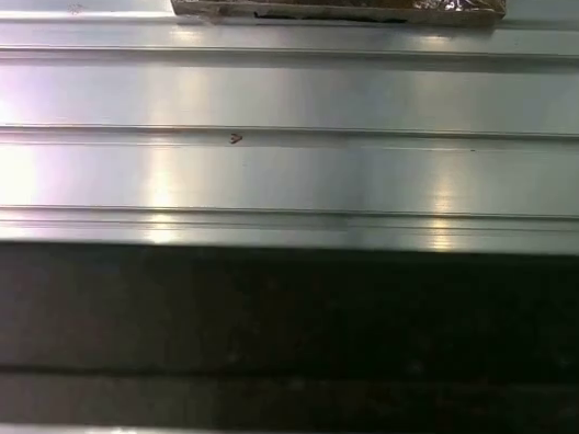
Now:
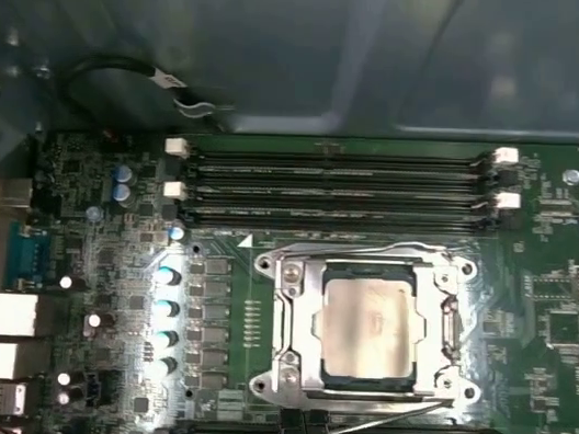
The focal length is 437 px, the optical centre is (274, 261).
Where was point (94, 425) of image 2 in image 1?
out of view
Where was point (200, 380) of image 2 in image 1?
out of view
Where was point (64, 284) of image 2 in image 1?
out of view
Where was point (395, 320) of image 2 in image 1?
out of view
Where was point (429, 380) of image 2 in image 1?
out of view
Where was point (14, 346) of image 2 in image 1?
out of view
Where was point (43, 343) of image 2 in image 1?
out of view
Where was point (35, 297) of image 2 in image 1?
out of view
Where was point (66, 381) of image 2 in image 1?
out of view
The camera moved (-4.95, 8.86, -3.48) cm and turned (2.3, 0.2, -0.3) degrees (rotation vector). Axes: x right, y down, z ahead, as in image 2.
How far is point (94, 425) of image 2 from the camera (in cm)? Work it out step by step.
Same point in image 1: out of view, so can't triangulate
Depth by eye ≈ 19.3 cm
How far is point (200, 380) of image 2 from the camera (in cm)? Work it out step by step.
Same point in image 1: out of view, so can't triangulate
Depth by eye ≈ 19.5 cm
